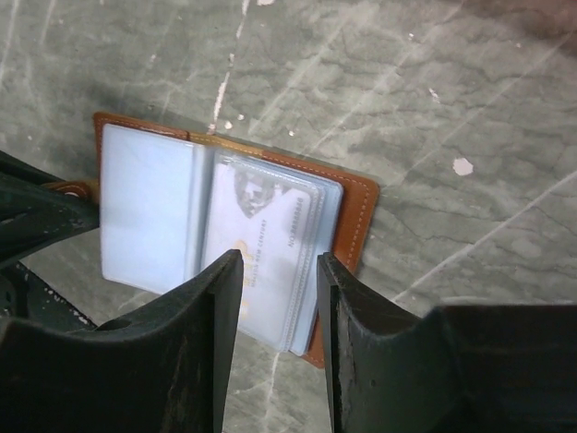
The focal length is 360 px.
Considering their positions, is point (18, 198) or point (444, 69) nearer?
point (444, 69)

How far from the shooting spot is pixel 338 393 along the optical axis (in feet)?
0.299

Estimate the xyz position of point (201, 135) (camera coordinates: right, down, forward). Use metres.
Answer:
(-0.045, -0.043, 0.191)

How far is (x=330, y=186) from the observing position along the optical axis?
16.2 centimetres

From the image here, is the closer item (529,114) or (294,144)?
(529,114)

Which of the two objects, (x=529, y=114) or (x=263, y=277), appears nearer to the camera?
(x=529, y=114)

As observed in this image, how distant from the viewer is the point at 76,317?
0.295m

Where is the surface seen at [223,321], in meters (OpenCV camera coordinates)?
(-0.020, 0.032, 0.112)

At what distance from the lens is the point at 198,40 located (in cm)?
18.1

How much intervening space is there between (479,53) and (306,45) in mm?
69

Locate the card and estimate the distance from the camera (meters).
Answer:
(258, 237), 0.182 meters

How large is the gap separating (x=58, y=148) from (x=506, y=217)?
0.273m

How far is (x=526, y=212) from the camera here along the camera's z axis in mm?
136

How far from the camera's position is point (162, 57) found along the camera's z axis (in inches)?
7.60

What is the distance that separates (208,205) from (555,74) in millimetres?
157

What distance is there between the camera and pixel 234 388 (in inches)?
9.13

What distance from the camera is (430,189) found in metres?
0.150

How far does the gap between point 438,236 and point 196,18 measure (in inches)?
6.10
